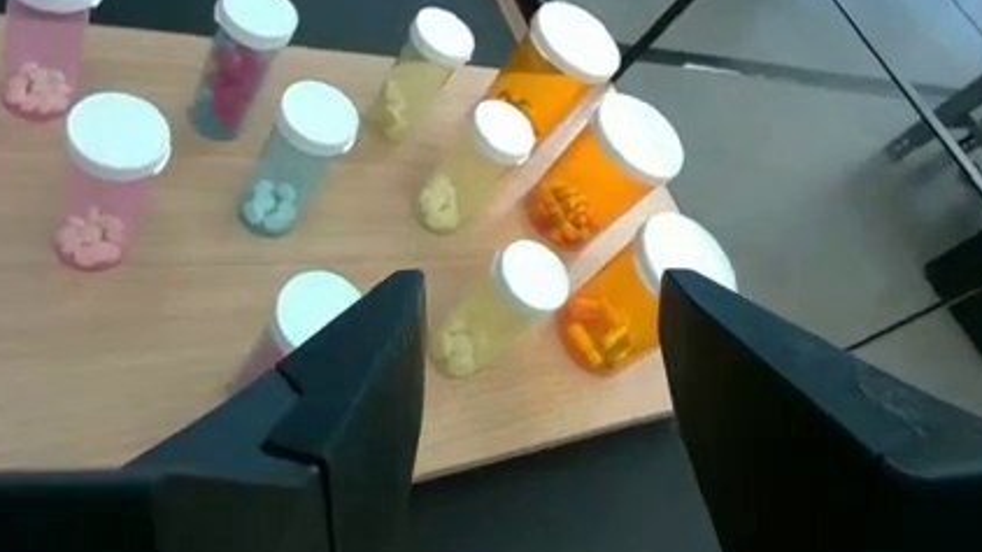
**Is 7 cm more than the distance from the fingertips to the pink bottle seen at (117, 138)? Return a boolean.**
False

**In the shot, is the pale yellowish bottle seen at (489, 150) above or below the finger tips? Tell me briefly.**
The pale yellowish bottle seen at (489, 150) appears above the finger tips in the shot.

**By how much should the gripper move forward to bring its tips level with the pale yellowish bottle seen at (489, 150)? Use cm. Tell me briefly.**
17.6 cm or so.

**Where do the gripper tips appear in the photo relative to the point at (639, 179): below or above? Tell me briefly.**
The gripper tips appear below the point at (639, 179) in the photo.

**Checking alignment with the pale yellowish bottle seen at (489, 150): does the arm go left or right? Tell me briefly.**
Left, as far as I can tell.

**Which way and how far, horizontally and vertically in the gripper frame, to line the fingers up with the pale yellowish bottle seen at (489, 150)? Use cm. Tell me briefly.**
The gripper should go 1.1 cm left and 3.4 cm down.

